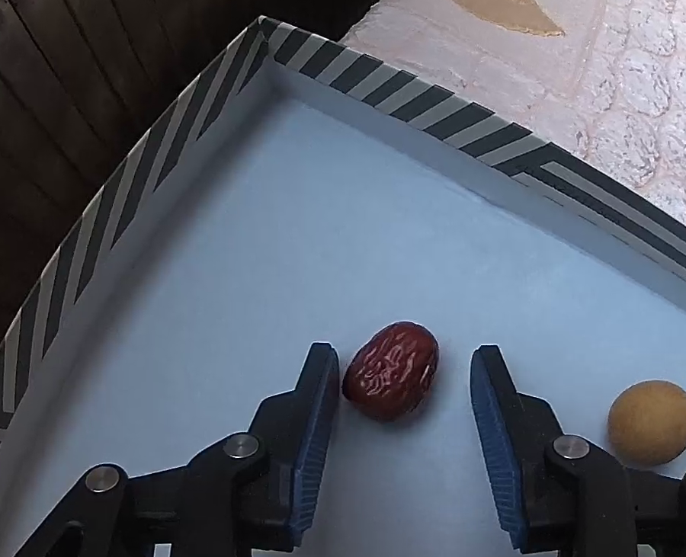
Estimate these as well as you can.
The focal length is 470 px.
how far between the striped-rim box at (393, 87) and the spot at pixel (667, 353)
(in metres) 0.127 meters.
Which is at less depth: the wrinkled red date at (391, 382) or the spot at pixel (183, 1)? The wrinkled red date at (391, 382).
The striped-rim box at (393, 87) and the spot at pixel (269, 10): which one is nearer to the camera? The striped-rim box at (393, 87).
Need the camera-distance difference: the spot at pixel (9, 222) minus the spot at pixel (311, 370). (in metres) 0.083 meters.
